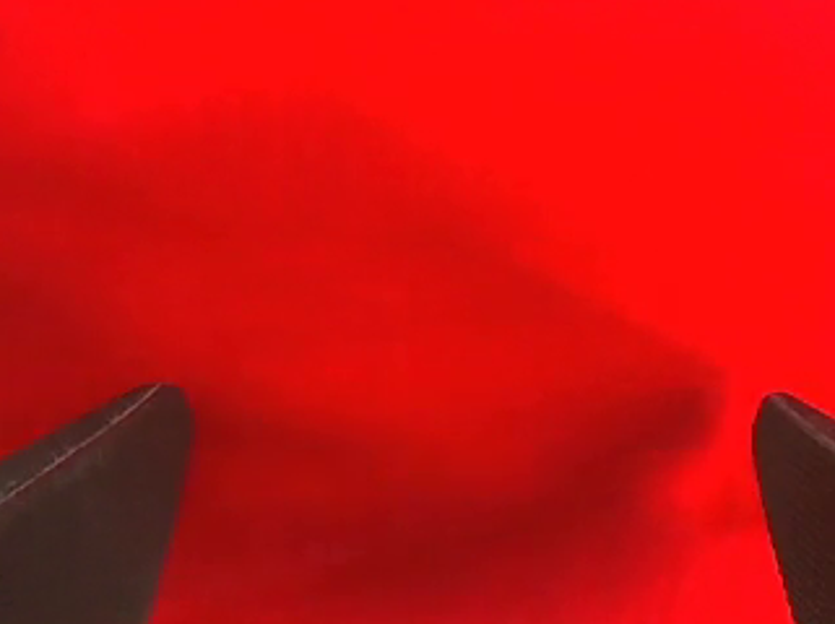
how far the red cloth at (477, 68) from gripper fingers around 2 in
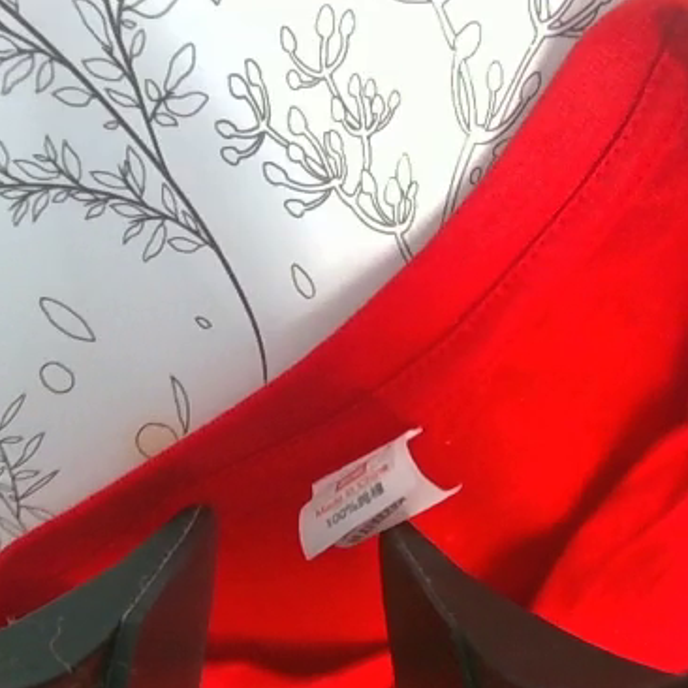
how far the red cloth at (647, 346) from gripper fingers around 3 in
